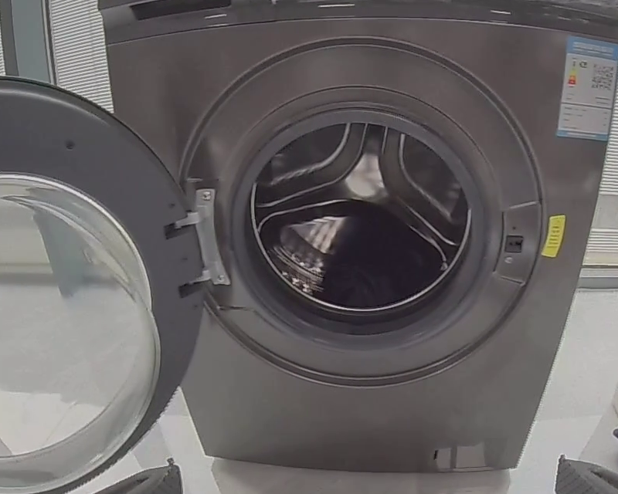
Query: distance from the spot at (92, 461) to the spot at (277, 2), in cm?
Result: 49.9 centimetres.
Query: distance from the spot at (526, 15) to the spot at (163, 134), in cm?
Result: 42.1 centimetres.
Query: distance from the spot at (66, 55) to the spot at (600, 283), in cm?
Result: 199.0 centimetres.
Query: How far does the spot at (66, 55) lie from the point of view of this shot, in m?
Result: 1.194 metres.
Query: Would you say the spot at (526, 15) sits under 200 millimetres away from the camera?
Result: No.
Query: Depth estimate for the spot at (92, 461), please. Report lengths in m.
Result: 0.352 metres.
